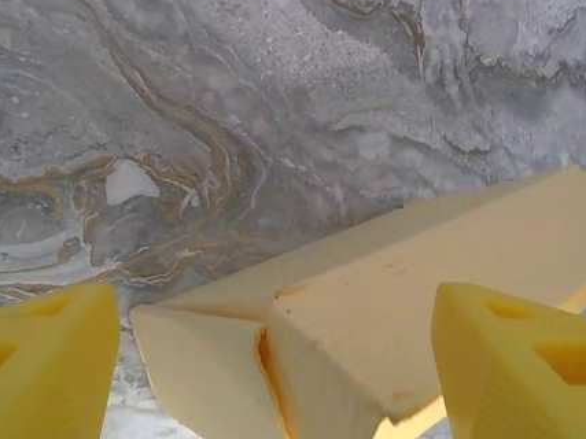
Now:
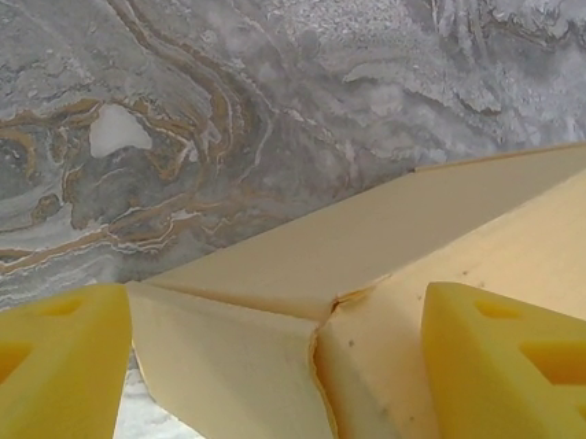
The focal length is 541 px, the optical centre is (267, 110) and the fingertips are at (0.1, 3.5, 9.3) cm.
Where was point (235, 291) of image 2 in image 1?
[211, 302]
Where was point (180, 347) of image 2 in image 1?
[176, 363]
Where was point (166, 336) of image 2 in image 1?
[165, 354]
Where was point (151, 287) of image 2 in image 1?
[151, 307]
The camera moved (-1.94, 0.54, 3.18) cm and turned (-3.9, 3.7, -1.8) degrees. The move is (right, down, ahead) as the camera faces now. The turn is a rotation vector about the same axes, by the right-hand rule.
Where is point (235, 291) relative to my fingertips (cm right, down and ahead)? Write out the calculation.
Match in image 1: (211, 302)
Lens distortion: small
Corrected for the turn = (211, 302) rotated by (3.9, -3.7, 1.8) degrees = (172, 261)
Disparity in x = 172 - 235 = -63 px
Pixels from centre = 172 - 267 = -95 px
Depth = (focal length * move right - pixels from centre * move ahead) / disparity = (541 * (-1.94) - (-95) * 3.18) / (-63) = (-1049.54 - (-302.1)) / (-63) = -747.44 / (-63) = 11.9 cm
Right of the camera = (x - centre x) * depth / focal length = (235 - 267) * 11.9 / 541 = -0.7 cm
Down from the camera = (y - centre y) * depth / focal length = (291 - 110) * 11.9 / 541 = 4.0 cm
From the fingertips = (right, down, depth) - fingertips = (-0.7, 4.0, 11.9) - (0.1, 3.5, 9.3) = (-0.8, 0.5, 2.6) cm
If I closed now, would that point be between the fingertips? no
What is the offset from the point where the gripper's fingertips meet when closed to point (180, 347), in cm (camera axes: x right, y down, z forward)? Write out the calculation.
Match in image 1: (176, 363)
Lens distortion: small
Corrected for the turn = (176, 363) rotated by (3.9, -3.7, 1.8) degrees = (136, 319)
Disparity in x = 136 - 180 = -44 px
Pixels from centre = 136 - 267 = -131 px
Depth = (focal length * move right - pixels from centre * move ahead) / disparity = (541 * (-1.94) - (-131) * 3.18) / (-44) = (-1049.54 - (-416.58)) / (-44) = -632.96 / (-44) = 14.4 cm
Right of the camera = (x - centre x) * depth / focal length = (180 - 267) * 14.4 / 541 = -2.3 cm
Down from the camera = (y - centre y) * depth / focal length = (347 - 110) * 14.4 / 541 = 6.3 cm
From the fingertips = (right, down, depth) - fingertips = (-2.3, 6.3, 14.4) - (0.1, 3.5, 9.3) = (-2.4, 2.8, 5.1) cm
If I closed now, would that point be between the fingertips? no
